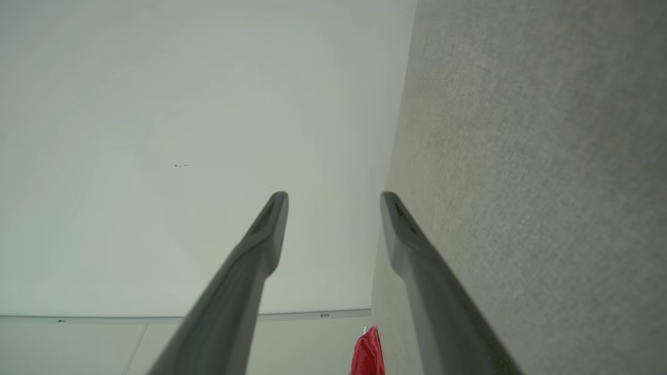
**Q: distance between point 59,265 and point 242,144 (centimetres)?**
91.1 centimetres

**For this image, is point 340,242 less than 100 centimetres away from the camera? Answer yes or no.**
Yes

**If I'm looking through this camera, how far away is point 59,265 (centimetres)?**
88.0 centimetres

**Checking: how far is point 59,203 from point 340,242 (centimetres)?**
86.6 centimetres

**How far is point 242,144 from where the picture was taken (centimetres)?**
63.8 centimetres

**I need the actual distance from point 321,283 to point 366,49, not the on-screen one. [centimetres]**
83.9 centimetres

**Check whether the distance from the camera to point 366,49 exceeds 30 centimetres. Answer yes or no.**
Yes

